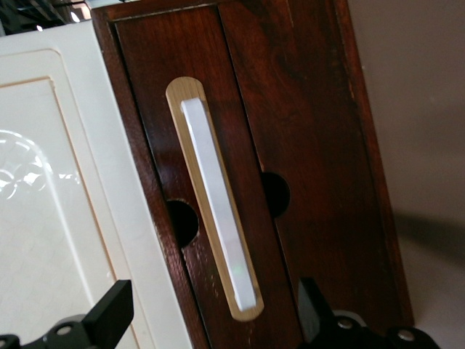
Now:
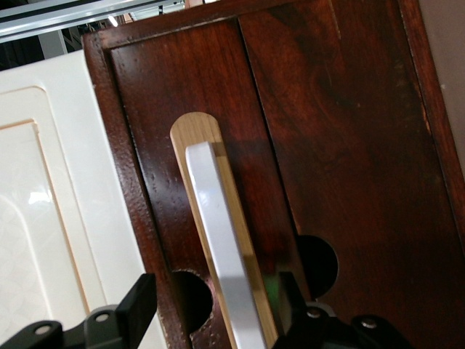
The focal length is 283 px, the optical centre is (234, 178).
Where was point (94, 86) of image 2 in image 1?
[102, 51]
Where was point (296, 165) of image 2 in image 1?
[261, 120]
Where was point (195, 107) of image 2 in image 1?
[184, 73]
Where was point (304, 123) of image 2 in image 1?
[267, 89]
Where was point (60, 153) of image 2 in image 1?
[74, 105]
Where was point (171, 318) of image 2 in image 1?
[167, 236]
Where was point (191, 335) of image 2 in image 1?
[182, 249]
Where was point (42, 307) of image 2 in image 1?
[60, 231]
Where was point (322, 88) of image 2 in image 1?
[279, 63]
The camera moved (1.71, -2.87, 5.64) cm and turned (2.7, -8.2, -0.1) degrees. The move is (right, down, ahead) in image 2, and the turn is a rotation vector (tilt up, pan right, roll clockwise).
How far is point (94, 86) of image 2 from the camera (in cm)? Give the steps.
In image 1: (102, 51)
Lens distortion: small
With the camera's turn undone = (102, 51) rotated by (-2.7, 8.2, 0.1) degrees = (151, 73)
Disparity in x = 151 - 94 = 57 px
Pixels from centre = 151 - 234 = -83 px
Depth = (focal length * move right - pixels from centre * move ahead) / disparity = (283 * 1.71 - (-83) * 5.64) / 57 = (483.93 - (-468.12)) / 57 = 952.05 / 57 = 16.7 cm
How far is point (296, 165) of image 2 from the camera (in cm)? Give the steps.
In image 1: (261, 120)
Lens distortion: small
With the camera's turn undone = (261, 120) rotated by (-2.7, 8.2, 0.1) degrees = (302, 133)
Disparity in y = 133 - 165 = -32 px
Pixels from centre = 133 - 178 = -45 px
Depth = (focal length * move down - pixels from centre * move ahead) / disparity = (283 * (-2.87) - (-45) * 5.64) / (-32) = (-812.21 - (-253.8)) / (-32) = -558.41 / (-32) = 17.5 cm
